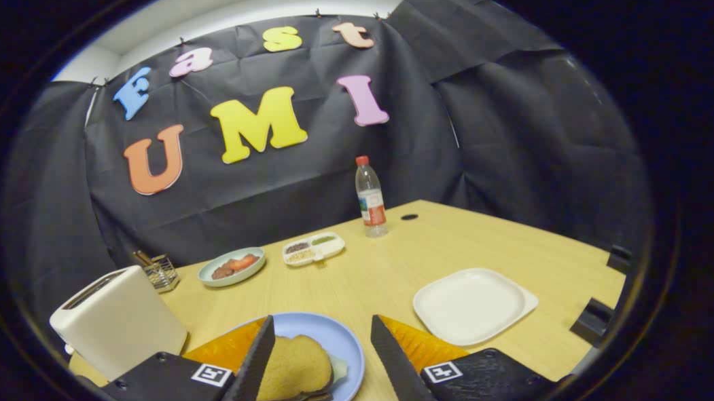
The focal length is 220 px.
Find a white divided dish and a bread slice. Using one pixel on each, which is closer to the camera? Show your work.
White divided dish: pixel (323, 250), depth ≈ 54.4 cm
Bread slice: pixel (299, 376), depth ≈ 15.1 cm
Comparison: 15.1 < 54.4
Closer to the camera: bread slice
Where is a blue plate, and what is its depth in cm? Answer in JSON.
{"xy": [293, 323], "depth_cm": 26.8}
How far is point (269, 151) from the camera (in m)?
0.81
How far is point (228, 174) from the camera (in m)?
0.79
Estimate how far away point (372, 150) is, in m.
0.89
